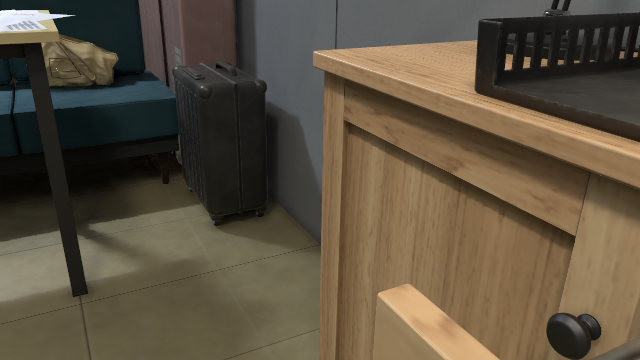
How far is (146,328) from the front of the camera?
54.55 inches

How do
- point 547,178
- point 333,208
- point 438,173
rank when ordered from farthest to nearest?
point 333,208 > point 438,173 > point 547,178

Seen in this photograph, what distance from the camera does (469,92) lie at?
478 mm

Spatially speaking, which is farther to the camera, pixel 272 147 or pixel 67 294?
pixel 272 147

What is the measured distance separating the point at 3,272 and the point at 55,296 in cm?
25.0

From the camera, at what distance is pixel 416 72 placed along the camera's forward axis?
563 millimetres

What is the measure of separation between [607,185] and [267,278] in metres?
1.340

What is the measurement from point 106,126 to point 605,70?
184.8 centimetres

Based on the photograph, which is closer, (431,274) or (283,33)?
(431,274)

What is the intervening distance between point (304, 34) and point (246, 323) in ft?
2.953

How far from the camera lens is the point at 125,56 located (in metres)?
2.389

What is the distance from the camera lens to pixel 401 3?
46.99 inches

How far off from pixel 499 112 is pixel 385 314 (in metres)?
0.256

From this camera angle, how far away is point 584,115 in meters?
0.377

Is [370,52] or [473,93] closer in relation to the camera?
[473,93]

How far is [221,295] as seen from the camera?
152.8 centimetres

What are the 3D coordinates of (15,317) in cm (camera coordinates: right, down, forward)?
(-83.2, 37.6, 141.9)

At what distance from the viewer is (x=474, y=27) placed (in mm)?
1007

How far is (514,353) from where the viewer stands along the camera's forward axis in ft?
1.568

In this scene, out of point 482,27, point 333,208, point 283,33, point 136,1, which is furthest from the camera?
point 136,1

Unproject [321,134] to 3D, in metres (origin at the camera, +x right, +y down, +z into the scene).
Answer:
(0.005, -0.146, 1.665)

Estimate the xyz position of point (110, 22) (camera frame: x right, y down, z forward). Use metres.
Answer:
(-0.934, -0.702, 2.314)

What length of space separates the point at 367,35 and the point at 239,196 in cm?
81.3
